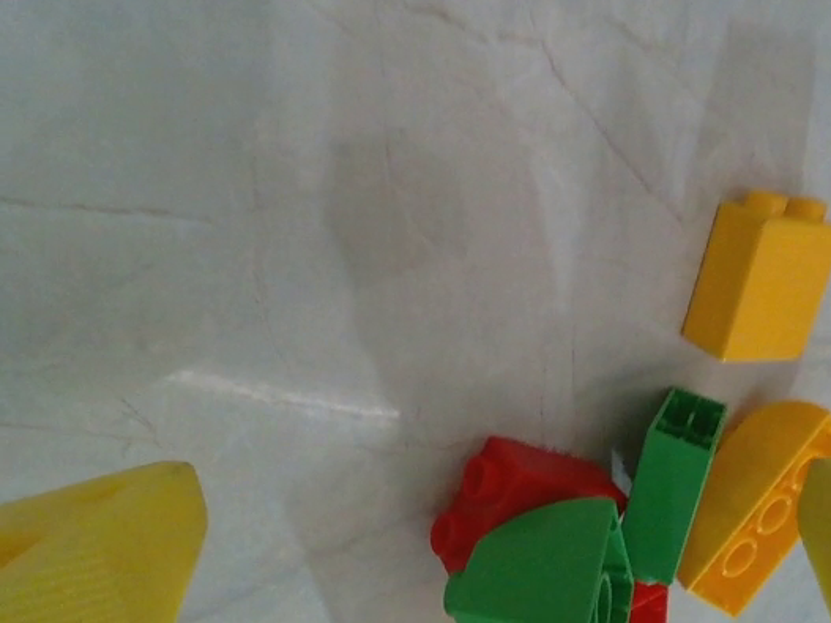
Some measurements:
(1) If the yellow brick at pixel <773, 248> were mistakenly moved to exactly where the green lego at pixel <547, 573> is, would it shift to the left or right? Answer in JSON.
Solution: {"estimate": "left"}
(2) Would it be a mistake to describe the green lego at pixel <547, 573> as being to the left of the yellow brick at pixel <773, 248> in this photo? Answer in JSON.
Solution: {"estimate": "no"}
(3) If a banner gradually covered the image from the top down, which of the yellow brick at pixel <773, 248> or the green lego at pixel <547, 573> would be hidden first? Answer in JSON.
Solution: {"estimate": "the yellow brick"}
